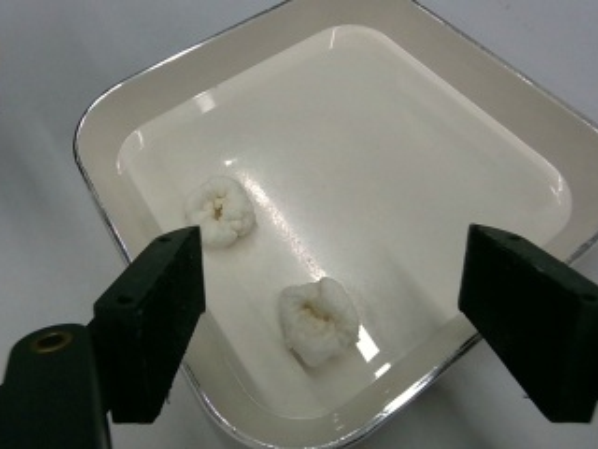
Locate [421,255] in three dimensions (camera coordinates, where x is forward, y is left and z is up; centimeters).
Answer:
(13.4, -4.0, -1.0)

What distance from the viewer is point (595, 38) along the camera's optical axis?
18.2 centimetres

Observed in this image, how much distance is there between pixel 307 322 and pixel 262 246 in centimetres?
3.3

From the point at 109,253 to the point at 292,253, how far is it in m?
0.066

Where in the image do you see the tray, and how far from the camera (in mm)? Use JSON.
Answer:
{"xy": [583, 131], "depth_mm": 136}

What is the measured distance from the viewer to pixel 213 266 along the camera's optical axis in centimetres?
13.7

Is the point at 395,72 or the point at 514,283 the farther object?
the point at 395,72

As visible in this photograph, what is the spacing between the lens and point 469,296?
0.297 ft

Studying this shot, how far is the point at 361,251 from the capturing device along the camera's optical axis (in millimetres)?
136

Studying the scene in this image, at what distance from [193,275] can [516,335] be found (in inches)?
2.54

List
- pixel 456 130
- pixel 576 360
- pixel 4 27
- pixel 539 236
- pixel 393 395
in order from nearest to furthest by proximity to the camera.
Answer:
1. pixel 576 360
2. pixel 393 395
3. pixel 539 236
4. pixel 456 130
5. pixel 4 27

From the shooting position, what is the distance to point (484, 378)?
11.8 centimetres

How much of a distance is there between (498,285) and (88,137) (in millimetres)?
145

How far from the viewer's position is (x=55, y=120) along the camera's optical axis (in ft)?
0.585

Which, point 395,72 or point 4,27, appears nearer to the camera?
point 395,72

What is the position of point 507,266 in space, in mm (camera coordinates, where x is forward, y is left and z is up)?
(77, -40, -8)

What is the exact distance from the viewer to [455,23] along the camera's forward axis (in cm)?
19.2

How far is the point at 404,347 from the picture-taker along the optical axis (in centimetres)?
12.0
